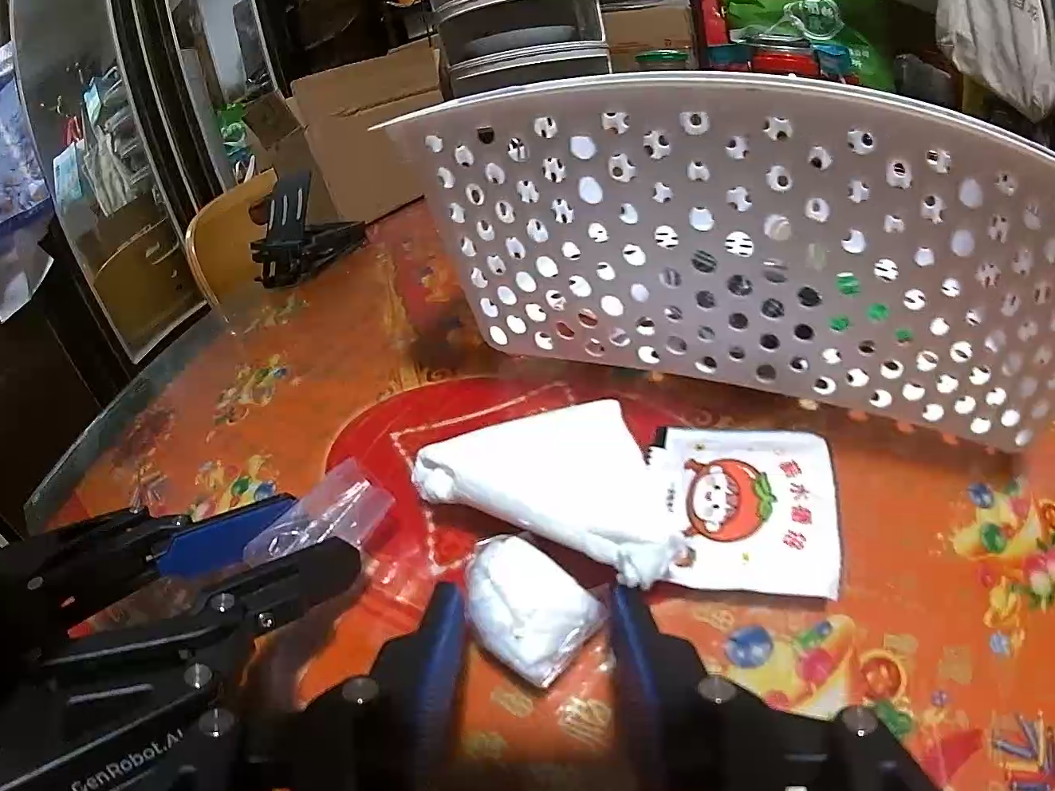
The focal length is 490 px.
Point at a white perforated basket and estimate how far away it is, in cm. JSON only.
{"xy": [849, 245], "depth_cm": 10.9}
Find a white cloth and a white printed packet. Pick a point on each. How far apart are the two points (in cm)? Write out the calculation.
White cloth: pixel (534, 616), depth ~ 11.6 cm
White printed packet: pixel (751, 501), depth ~ 14.1 cm
Gap in the image plane ~ 7.2 cm
Depth gap = 14.1 - 11.6 = 2.5 cm
Total distance = sqrt(gap in the image plane**2 + depth gap**2) = sqrt(7.2**2 + 2.5**2) = 7.6 cm
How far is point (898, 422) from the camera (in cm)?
16.2
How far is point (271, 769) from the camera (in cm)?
6.2
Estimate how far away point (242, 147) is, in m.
1.354
